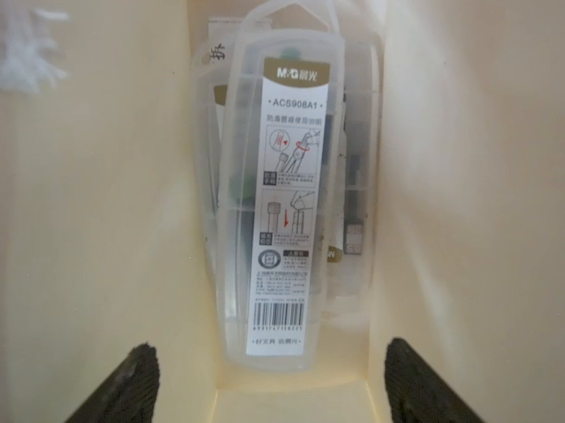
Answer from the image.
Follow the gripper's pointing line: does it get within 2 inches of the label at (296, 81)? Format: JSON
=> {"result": false}
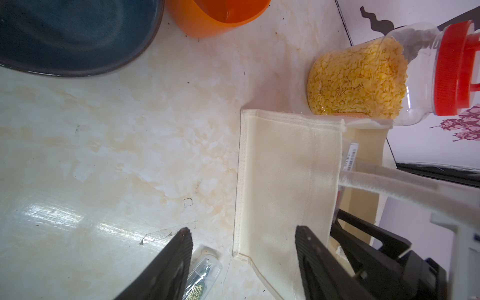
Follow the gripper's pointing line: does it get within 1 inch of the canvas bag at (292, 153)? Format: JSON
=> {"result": false}
